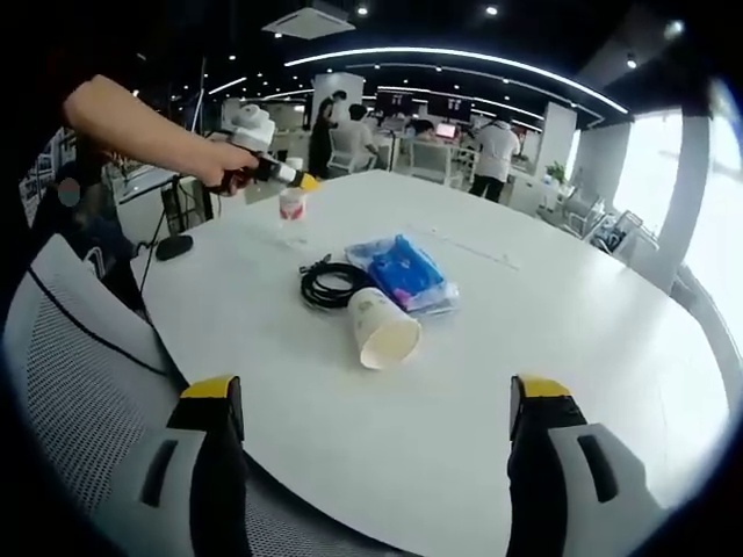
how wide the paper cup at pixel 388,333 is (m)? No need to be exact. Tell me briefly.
To fit around the paper cup at pixel 388,333, the fingers should spread 0.07 m.
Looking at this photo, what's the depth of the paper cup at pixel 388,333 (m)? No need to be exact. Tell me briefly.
From the lens, the paper cup at pixel 388,333 is about 0.25 m away.
